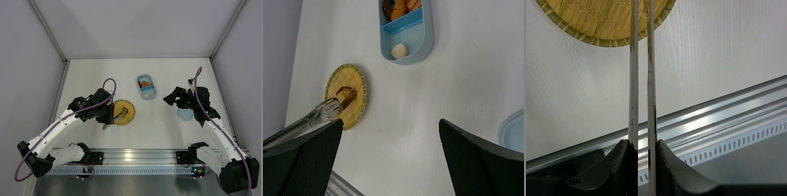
does the aluminium rail @ x=719, y=110 fall within 0.59 meters of gripper tips
Yes
